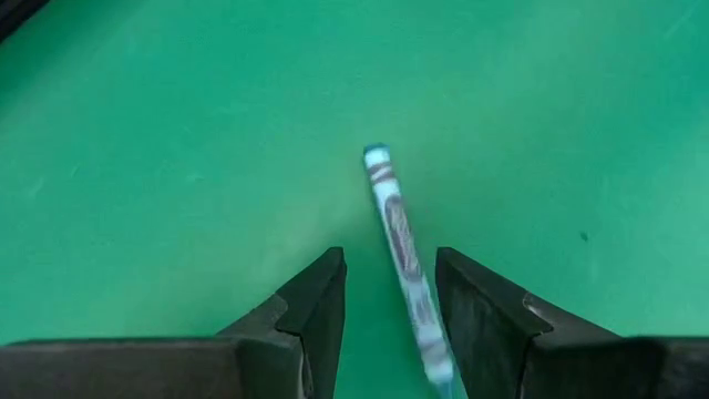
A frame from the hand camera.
Q: What's the depth to point x=540, y=159?
a. 0.495 m b. 0.263 m c. 0.139 m
A: c
Q: whats closer to the camera point x=455, y=280 or point x=30, y=201
a. point x=455, y=280 b. point x=30, y=201
A: a
Q: Could you check if the light blue crayon seen at x=401, y=249 is closer to the camera than 0.19 m?
a. No b. Yes
A: b
Q: Give me the range from the camera to point x=410, y=378.
a. 0.122 m b. 0.038 m c. 0.021 m d. 0.068 m
A: a
Q: How far does the camera sit from point x=628, y=277?
a. 0.074 m b. 0.133 m
A: b
Q: Q: distance between point x=455, y=280 and the light blue crayon seen at x=401, y=249?
a. 0.065 m b. 0.040 m
A: b
